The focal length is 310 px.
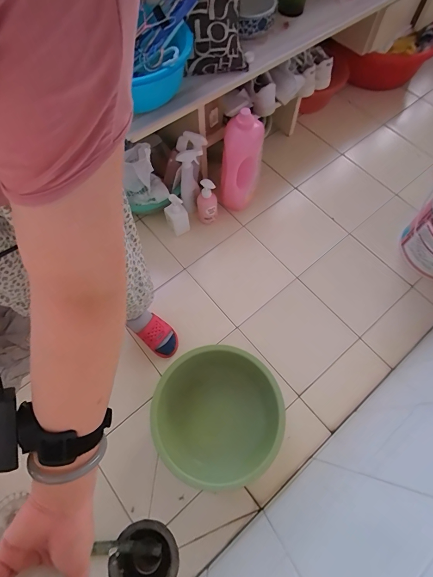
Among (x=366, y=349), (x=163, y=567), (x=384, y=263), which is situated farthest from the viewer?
(x=384, y=263)

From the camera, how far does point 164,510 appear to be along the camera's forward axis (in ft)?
2.887

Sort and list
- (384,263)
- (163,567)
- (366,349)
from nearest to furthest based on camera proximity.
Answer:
(163,567) < (366,349) < (384,263)

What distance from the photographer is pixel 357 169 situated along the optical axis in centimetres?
129.7

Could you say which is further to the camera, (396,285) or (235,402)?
(396,285)

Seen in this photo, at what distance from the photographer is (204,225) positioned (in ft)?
3.896

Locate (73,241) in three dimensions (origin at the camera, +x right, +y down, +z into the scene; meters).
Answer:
(-0.109, -0.036, 0.239)

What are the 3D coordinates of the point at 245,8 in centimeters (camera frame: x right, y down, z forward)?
(9.0, -86.0, 95.8)

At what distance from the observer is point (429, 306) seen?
43.05 inches

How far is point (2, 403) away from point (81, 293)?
135mm

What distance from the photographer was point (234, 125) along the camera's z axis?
3.135ft

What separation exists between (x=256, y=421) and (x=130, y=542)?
46.3 centimetres

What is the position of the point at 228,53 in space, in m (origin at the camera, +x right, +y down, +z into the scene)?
(0.035, -0.668, 0.889)

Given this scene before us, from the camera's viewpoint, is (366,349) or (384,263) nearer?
(366,349)

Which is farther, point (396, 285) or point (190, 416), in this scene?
point (396, 285)

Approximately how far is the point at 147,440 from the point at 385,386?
753mm

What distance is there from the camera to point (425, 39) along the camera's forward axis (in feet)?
3.712

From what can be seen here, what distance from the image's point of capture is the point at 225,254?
1168 mm

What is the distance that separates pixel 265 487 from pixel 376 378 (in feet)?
1.579

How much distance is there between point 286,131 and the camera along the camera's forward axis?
1.309m

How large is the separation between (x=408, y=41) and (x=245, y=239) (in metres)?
0.895

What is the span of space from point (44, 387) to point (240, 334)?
31.43 inches

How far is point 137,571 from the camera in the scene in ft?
2.739
